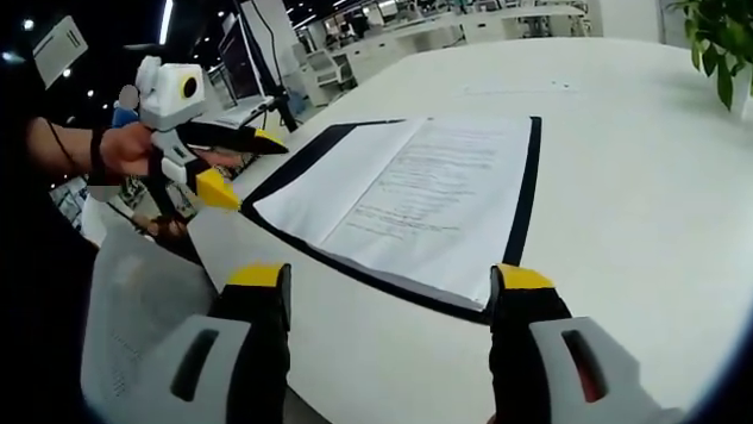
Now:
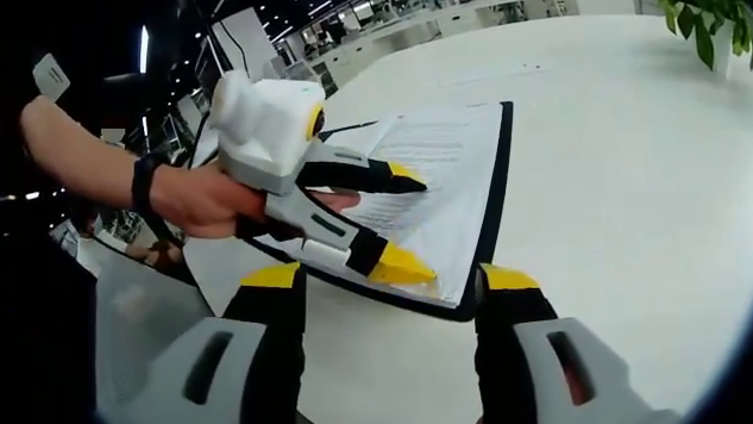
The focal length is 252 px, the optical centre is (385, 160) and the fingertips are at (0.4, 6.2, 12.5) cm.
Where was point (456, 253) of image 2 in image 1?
[484, 256]
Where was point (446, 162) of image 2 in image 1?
[477, 167]
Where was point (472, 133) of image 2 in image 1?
[503, 143]
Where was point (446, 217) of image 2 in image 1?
[476, 220]
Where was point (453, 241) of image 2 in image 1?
[482, 243]
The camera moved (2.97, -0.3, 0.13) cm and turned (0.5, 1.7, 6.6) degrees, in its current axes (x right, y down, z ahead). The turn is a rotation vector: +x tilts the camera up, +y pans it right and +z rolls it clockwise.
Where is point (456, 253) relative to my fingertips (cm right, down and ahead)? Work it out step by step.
Match in image 1: (484, 256)
Lens distortion: too large to triangulate
Depth ≈ 18.6 cm
Right of the camera ≈ 5.6 cm
Down from the camera ≈ 7.4 cm
From the fingertips = (right, down, depth) − fingertips = (5.6, 7.4, 18.6) − (0.4, 6.2, 12.5) = (5.2, 1.2, 6.1) cm
If I closed now, would that point be between the fingertips? no
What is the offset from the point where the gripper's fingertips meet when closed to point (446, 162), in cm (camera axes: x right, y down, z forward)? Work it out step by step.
Match in image 1: (477, 167)
Lens distortion: too large to triangulate
Depth ≈ 28.8 cm
Right of the camera = (x − centre x) × depth / focal length = (446 − 385) × 28.8 / 252 = 7.0 cm
Down from the camera = (y − centre y) × depth / focal length = (162 − 160) × 28.8 / 252 = 0.2 cm
From the fingertips = (right, down, depth) − fingertips = (7.0, 0.2, 28.8) − (0.4, 6.2, 12.5) = (6.6, -6.0, 16.3) cm
If I closed now, would that point be between the fingertips? no
